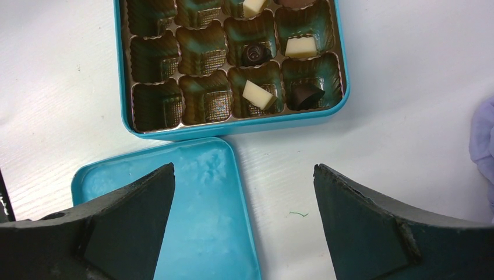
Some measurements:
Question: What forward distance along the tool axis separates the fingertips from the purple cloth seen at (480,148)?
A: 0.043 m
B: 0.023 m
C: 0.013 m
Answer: A

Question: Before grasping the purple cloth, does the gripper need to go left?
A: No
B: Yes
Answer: A

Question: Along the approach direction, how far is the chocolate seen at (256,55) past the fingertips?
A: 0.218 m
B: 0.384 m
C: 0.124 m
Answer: C

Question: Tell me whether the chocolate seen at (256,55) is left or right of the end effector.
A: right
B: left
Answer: A

